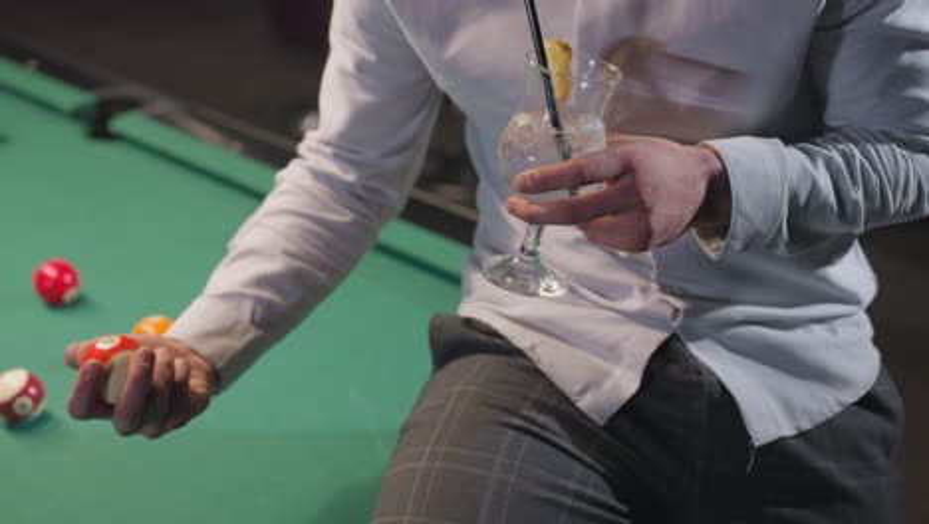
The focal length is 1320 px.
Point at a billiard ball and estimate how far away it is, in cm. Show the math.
Position in the image: (112, 364)
Edge pixels: (110, 403), (114, 336)
Size in pixels = sqrt((114 - 110)^2 + (403 - 336)^2) = 67 px
Real size ≈ 5.7 cm
Distance = focal length * real size / size in pixels = 1320 * 5.7 / 67 = 112.3 cm
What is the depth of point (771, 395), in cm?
116.4
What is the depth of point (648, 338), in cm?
117.3
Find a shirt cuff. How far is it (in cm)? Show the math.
Position in the image: (749, 193)
Edge pixels: (737, 251), (761, 139)
Size in pixels = sqrt((761 - 737)^2 + (251 - 139)^2) = 115 px
Real size ≈ 8.8 cm
Distance = focal length * real size / size in pixels = 1320 * 8.8 / 115 = 101.0 cm
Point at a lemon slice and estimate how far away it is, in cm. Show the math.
Position in the image: (560, 66)
Edge pixels: (556, 38), (564, 100)
Size in pixels = sqrt((564 - 556)^2 + (100 - 38)^2) = 63 px
Real size ≈ 4.9 cm
Distance = focal length * real size / size in pixels = 1320 * 4.9 / 63 = 102.7 cm
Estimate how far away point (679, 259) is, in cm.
116.1
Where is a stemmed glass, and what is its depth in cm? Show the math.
Position in the image: (550, 149)
Edge pixels: (515, 292), (576, 54)
Size in pixels = sqrt((576 - 515)^2 + (292 - 54)^2) = 246 px
Real size ≈ 19.3 cm
Distance = focal length * real size / size in pixels = 1320 * 19.3 / 246 = 103.6 cm
